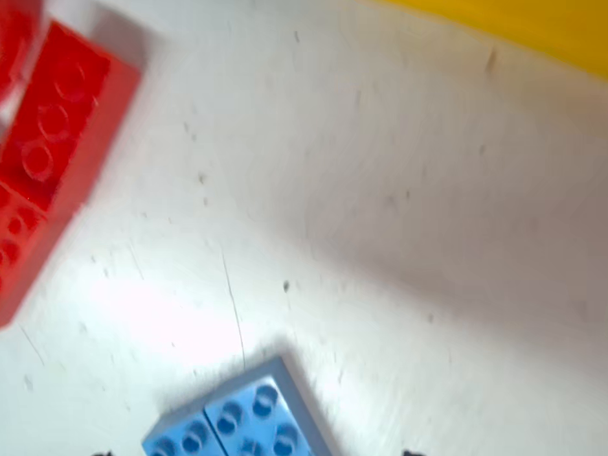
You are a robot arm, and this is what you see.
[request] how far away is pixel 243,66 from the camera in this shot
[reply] 6.7 in
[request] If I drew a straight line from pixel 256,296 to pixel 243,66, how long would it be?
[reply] 3.4 in
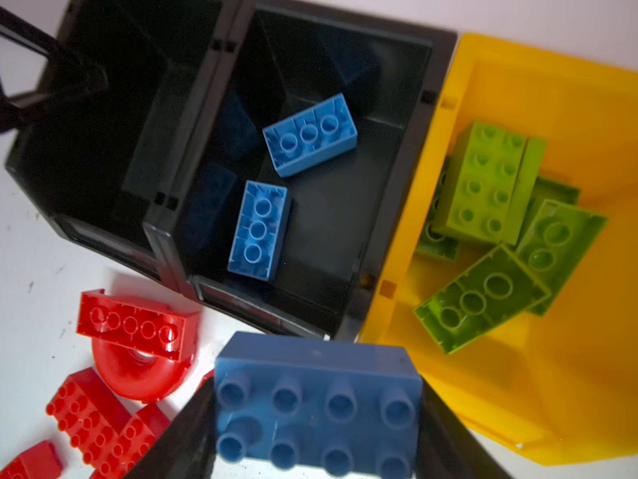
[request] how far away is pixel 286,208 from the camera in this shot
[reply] 7.7 in
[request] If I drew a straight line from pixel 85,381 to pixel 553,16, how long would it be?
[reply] 17.7 in
